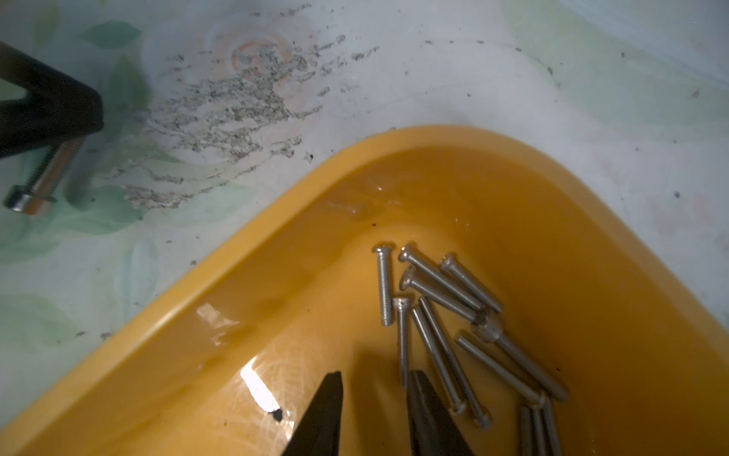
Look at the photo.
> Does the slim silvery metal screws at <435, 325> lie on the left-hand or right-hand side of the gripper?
Right.
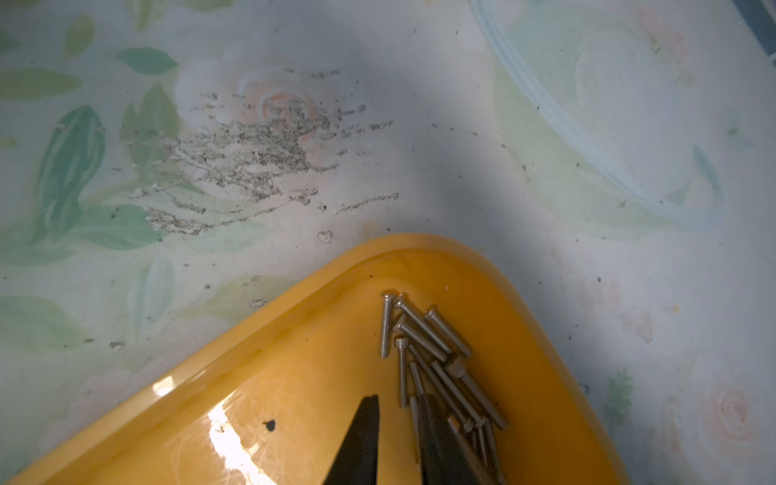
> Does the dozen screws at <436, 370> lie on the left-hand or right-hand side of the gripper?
Right.
